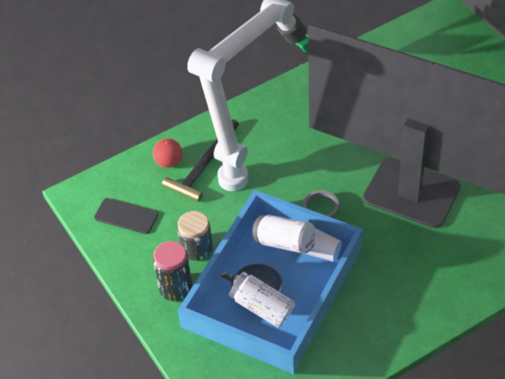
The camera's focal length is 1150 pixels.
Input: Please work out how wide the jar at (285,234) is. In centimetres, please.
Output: 7
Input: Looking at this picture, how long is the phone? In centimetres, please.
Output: 15
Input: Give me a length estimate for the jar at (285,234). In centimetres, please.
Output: 16
